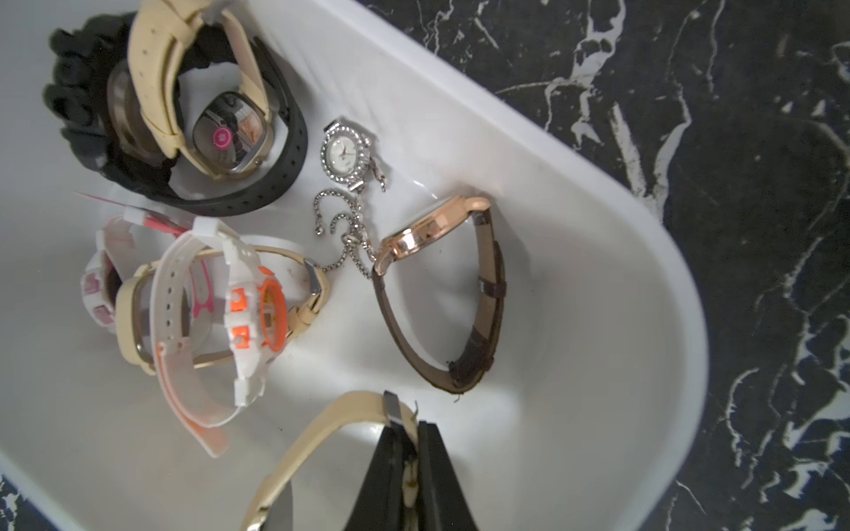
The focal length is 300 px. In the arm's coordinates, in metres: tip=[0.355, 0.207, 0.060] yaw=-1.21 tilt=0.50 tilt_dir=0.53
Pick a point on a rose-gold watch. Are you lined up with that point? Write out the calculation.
Rose-gold watch: at (456, 380)
Spot straight below the gripper: (425, 385)
Offset right in the image ≈ 0.015 m
Offset up in the image ≈ 0.007 m
Image right, in the arm's axes = (cos(yaw), sin(yaw)) = (cos(-1.21), sin(-1.21)) = (0.353, -0.936)
Image up, in the arm's axes = (-sin(yaw), cos(yaw)) = (0.936, 0.353)
Move = offset right · image right + offset up · image up = 0.015 · (0.353, -0.936) + 0.007 · (0.936, 0.353) = (0.012, -0.012) m
New position = tip + move = (0.355, 0.207) + (0.012, -0.012) = (0.367, 0.195) m
Distance to move = √(0.012² + (-0.012)²) = 0.017 m
Lined up (within 0.02 m)? 0.017 < 0.02, so yes
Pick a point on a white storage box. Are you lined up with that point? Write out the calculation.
White storage box: at (95, 426)
Spot straight below the gripper: (425, 385)
Offset right in the image ≈ -0.122 m
Offset up in the image ≈ -0.005 m
Image right, in the arm's axes = (cos(yaw), sin(yaw)) = (cos(-1.21), sin(-1.21)) = (0.353, -0.936)
Image up, in the arm's axes = (-sin(yaw), cos(yaw)) = (0.936, 0.353)
Move = offset right · image right + offset up · image up = -0.122 · (0.353, -0.936) + (-0.005) · (0.936, 0.353) = (-0.048, 0.112) m
New position = tip + move = (0.355, 0.207) + (-0.048, 0.112) = (0.307, 0.319) m
Distance to move = √((-0.048)² + 0.112²) = 0.122 m
Lined up (within 0.02 m)? 0.122 ≥ 0.02, so no
